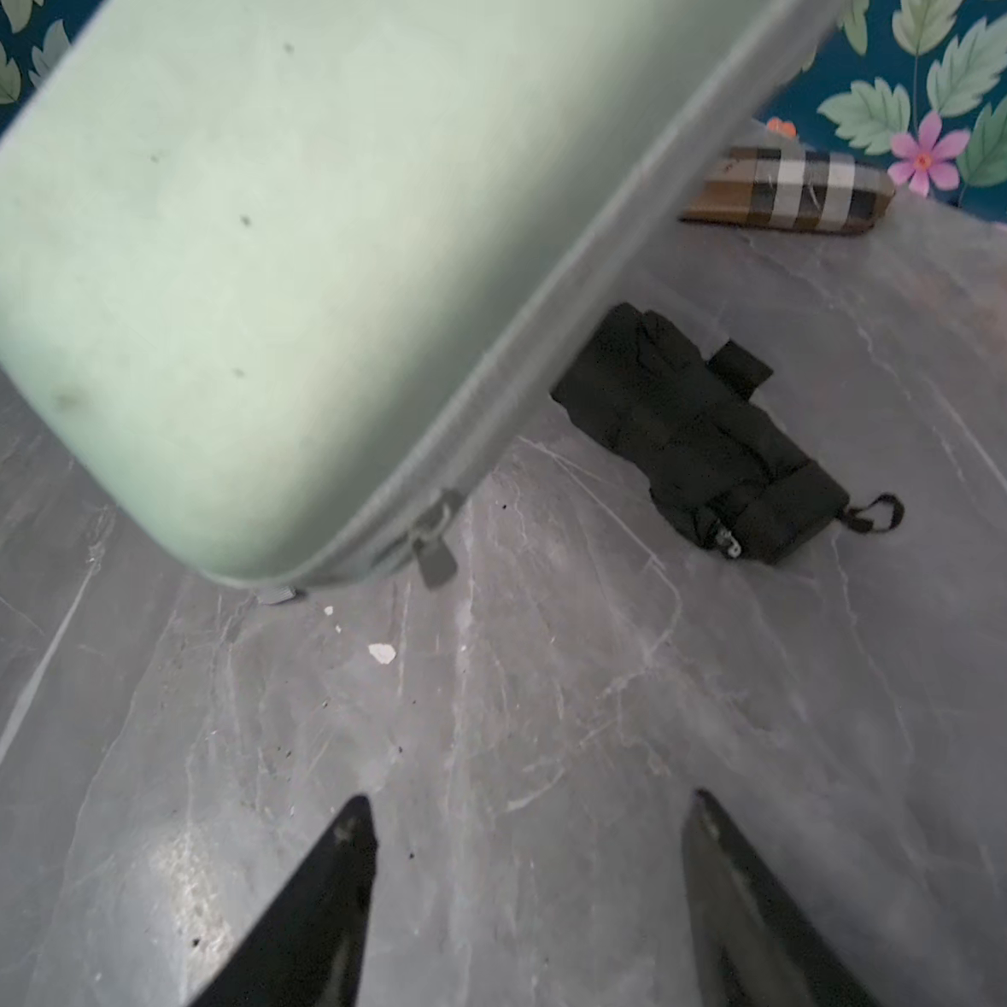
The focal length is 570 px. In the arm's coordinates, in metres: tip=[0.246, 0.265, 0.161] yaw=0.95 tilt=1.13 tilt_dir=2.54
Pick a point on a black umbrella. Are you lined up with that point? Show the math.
Black umbrella: pixel (699, 452)
Going straight down, the gripper lands at: (529, 913)
Error right in the picture ≈ 0.083 m
Error up in the picture ≈ 0.165 m
Picture right, in the arm's axes = (cos(yaw), sin(yaw)) = (cos(0.95), sin(0.95)) = (0.582, 0.813)
Picture up, in the arm's axes = (-sin(yaw), cos(yaw)) = (-0.813, 0.582)
Move = error right · picture right + error up · picture up = 0.083 · (0.582, 0.813) + 0.165 · (-0.813, 0.582) = (-0.086, 0.164) m
Goal = tip + move = (0.246, 0.265) + (-0.086, 0.164) = (0.160, 0.429) m
Length of the move = √((-0.086)² + 0.164²) = 0.185 m
Lined up (within 0.02 m)? 0.185 ≥ 0.02, so no
